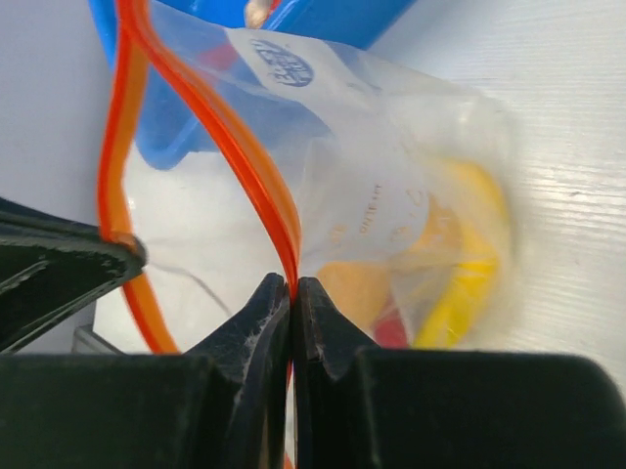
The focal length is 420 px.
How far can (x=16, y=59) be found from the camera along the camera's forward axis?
1.821ft

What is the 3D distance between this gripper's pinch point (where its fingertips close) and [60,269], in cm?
10.2

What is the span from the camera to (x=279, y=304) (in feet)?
0.381

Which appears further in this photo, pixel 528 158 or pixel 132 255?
pixel 528 158

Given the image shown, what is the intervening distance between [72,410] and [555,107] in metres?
0.342

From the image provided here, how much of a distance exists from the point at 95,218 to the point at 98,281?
57.1 cm

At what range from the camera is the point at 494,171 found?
31.7 cm

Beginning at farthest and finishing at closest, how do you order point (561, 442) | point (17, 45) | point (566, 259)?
point (17, 45), point (566, 259), point (561, 442)

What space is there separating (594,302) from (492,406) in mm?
302

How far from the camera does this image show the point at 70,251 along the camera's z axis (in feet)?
0.563

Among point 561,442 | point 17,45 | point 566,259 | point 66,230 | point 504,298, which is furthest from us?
point 17,45

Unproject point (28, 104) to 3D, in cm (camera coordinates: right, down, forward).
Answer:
(-40.3, -18.5, 57.8)

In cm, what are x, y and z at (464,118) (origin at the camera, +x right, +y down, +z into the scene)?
(11.7, -9.0, 32.9)

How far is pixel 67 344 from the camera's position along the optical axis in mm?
703

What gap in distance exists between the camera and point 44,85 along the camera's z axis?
587 mm

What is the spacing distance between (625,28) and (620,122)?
2.41 inches

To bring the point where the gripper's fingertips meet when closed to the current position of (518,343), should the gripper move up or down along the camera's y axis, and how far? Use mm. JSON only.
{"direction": "down", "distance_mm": 60}

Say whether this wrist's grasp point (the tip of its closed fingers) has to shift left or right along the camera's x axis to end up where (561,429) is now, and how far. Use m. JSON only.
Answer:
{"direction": "right", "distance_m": 0.026}

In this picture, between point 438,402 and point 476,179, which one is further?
point 476,179

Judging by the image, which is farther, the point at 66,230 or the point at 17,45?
the point at 17,45

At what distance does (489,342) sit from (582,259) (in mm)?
86

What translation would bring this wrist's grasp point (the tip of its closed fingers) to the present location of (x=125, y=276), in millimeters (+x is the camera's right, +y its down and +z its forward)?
(-73, 0, 30)

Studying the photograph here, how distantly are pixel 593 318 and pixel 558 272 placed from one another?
0.116ft

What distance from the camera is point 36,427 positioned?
3.0 centimetres

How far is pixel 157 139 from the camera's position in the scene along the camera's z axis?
0.367 metres

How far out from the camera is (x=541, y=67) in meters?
0.304

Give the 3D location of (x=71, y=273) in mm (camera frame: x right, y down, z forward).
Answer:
(-103, 16, 176)
